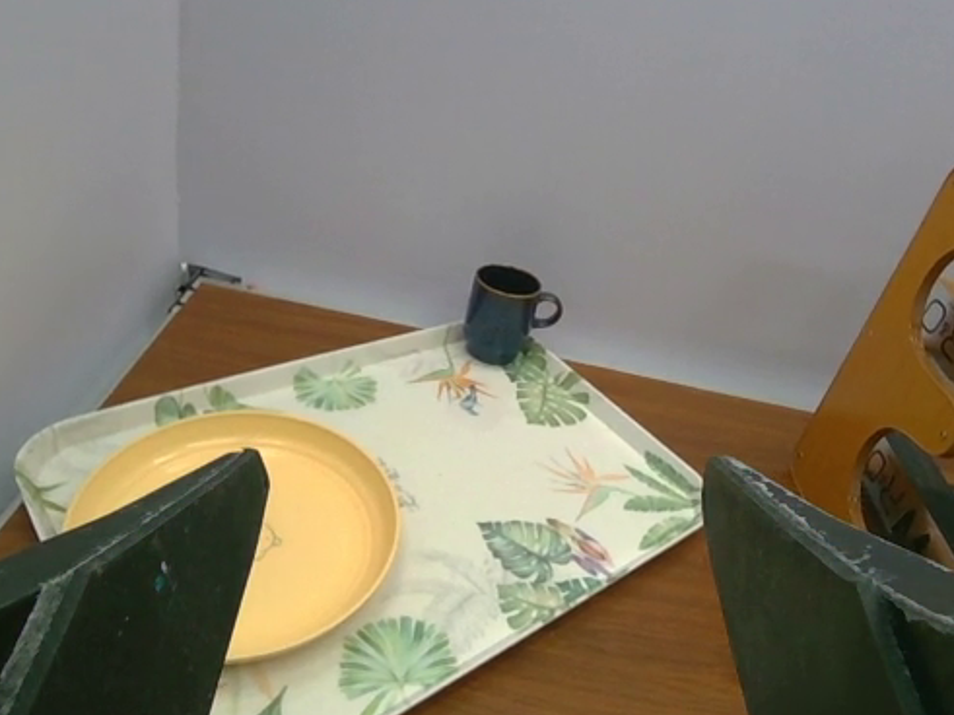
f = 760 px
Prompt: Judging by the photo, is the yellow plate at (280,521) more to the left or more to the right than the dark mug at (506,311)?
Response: left

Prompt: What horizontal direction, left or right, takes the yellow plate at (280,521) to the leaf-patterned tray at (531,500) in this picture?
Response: right

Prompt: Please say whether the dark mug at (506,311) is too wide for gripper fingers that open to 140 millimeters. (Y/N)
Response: N

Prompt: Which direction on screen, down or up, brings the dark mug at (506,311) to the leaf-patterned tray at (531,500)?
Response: down

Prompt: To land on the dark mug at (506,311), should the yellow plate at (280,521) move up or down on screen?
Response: up

